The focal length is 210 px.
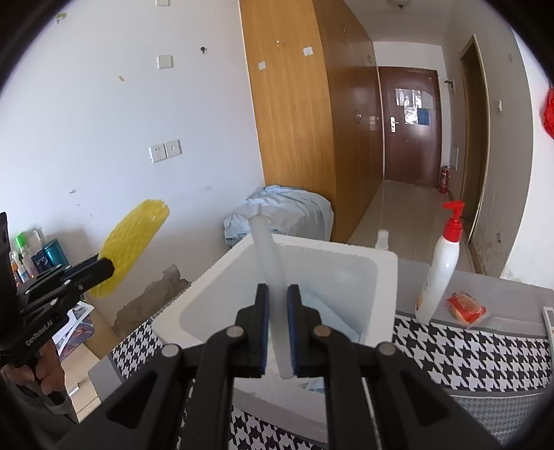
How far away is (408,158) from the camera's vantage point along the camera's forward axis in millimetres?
2864

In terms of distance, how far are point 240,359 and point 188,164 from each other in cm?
118.6

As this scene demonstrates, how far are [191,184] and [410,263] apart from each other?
1108mm

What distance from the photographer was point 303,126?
4.033ft

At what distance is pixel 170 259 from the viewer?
108.5cm

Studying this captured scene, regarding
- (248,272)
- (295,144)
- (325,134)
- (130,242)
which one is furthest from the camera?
(295,144)

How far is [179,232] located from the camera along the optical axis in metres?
1.103

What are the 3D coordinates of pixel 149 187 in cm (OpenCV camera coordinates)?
(-63.9, -24.1, 90.1)

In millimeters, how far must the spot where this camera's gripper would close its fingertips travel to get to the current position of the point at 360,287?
108

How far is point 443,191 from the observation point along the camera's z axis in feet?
8.347

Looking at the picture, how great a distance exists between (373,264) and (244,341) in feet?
0.505

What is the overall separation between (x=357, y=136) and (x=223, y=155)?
1.174m

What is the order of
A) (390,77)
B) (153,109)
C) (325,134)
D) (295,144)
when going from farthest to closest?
(390,77) > (295,144) > (325,134) > (153,109)

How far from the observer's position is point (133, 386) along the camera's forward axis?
4.4cm

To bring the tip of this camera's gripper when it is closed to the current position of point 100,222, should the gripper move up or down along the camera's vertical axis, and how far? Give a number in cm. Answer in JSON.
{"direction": "up", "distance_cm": 9.6}

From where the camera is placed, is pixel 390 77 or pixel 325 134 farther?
pixel 390 77

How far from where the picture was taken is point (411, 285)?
0.343 m

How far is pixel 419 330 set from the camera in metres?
0.256

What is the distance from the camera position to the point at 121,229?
14.3cm

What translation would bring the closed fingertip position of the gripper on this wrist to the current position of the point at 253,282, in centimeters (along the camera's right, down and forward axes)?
(-2.8, 1.6, 10.6)

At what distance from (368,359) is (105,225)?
108.0cm

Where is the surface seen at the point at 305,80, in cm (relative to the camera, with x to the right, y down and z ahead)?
(17.2, -96.0, 104.8)

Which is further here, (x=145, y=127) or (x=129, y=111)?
(x=145, y=127)

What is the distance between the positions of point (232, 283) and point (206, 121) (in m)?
1.181

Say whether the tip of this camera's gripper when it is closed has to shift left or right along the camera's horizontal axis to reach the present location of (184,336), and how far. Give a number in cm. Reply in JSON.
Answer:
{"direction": "left", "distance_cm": 7.1}

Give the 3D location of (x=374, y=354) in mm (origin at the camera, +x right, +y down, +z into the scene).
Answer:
(37, 46, 66)

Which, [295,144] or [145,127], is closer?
[145,127]
